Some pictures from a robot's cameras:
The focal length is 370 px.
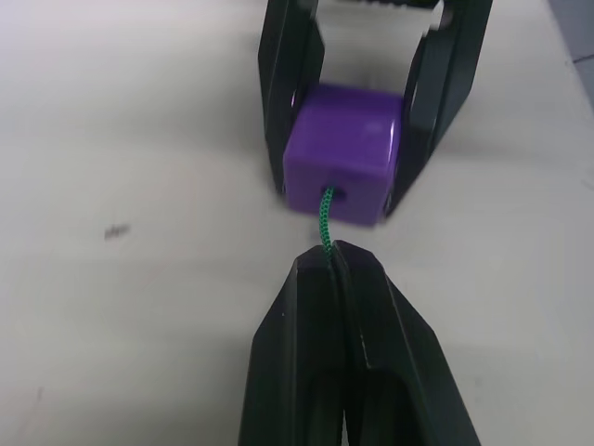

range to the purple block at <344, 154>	0.097m.
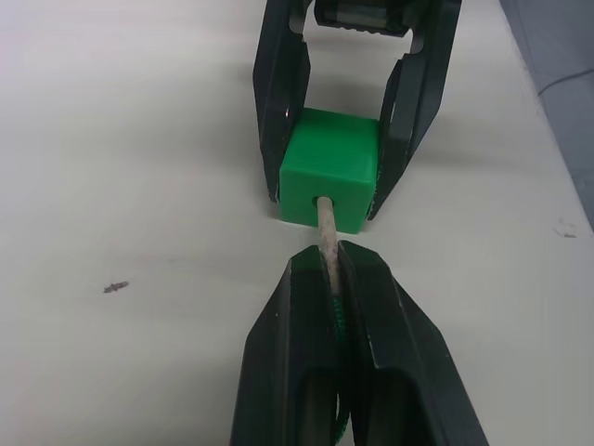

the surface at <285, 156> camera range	0.108m.
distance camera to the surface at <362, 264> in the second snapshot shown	0.078m.
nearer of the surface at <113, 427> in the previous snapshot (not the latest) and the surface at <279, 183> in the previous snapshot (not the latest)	The surface at <113, 427> in the previous snapshot (not the latest).
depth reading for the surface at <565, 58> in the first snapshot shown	0.153m.
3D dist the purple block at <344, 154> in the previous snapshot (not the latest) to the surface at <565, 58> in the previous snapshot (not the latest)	0.127m.
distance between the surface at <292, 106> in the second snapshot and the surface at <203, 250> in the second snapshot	0.054m.
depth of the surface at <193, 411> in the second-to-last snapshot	0.089m.
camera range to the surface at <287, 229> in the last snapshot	0.126m.
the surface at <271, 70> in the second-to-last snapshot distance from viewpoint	0.103m.
